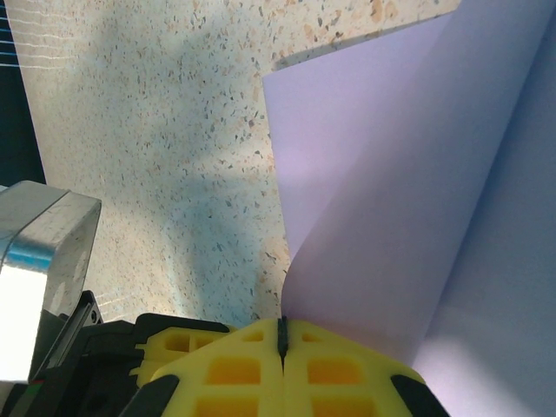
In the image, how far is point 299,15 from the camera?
0.106 metres

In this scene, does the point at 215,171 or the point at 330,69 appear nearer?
the point at 330,69

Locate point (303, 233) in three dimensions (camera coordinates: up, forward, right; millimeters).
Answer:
(-8, 126, 9)

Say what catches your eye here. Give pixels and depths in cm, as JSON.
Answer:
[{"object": "paper", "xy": [408, 200], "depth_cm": 9.4}]

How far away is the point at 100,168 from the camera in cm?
30.5

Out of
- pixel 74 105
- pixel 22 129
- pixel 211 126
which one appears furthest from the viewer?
pixel 22 129

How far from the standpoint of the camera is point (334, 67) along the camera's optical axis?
3.98 inches

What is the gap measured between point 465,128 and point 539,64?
1.8 centimetres

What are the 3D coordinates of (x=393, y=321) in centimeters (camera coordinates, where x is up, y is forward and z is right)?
(-3.4, 10.5, 3.5)

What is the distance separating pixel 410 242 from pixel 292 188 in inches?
1.83

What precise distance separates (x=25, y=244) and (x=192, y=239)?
0.119m

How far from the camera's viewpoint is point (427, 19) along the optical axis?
0.079 m

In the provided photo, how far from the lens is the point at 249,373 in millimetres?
71

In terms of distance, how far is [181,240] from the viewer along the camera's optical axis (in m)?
0.205

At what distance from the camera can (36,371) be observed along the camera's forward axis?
3.66 inches

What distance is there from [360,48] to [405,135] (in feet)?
0.089

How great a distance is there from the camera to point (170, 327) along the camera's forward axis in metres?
0.142

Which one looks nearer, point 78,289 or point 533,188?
point 533,188
